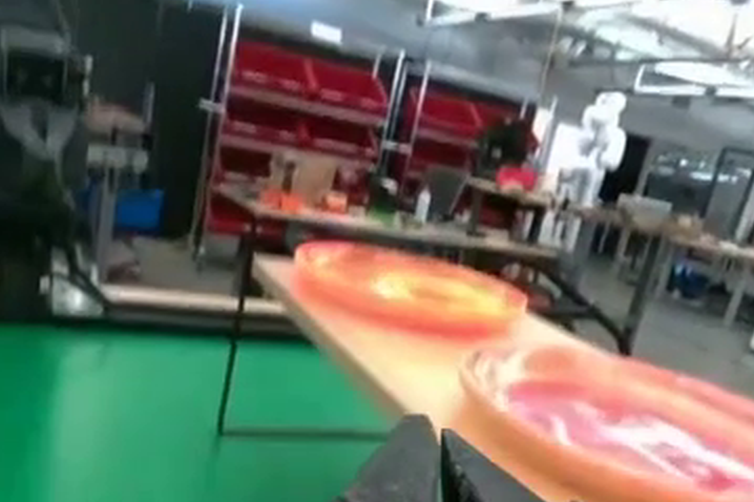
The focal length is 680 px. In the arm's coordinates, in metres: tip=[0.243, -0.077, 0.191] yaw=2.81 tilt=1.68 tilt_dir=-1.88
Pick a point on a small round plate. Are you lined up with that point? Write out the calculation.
Small round plate: at (635, 431)
Where the gripper would land if it went straight down: below the picture
Gap right in the picture ~ 0.110 m
Gap up in the picture ~ 0.149 m
Picture right, in the arm's axes = (cos(yaw), sin(yaw)) = (cos(2.81), sin(2.81)) = (-0.946, 0.326)
Picture up, in the arm's axes = (-sin(yaw), cos(yaw)) = (-0.326, -0.946)
Move = gap right * picture right + gap up * picture up = 0.110 * (-0.946, 0.326) + 0.149 * (-0.326, -0.946) = (-0.153, -0.105) m
Goal = tip + move = (0.243, -0.077) + (-0.153, -0.105) = (0.090, -0.182) m
Distance to move = sqrt((-0.153)**2 + (-0.105)**2) = 0.186 m
Lined up (within 0.02 m)? 0.186 >= 0.02, so no
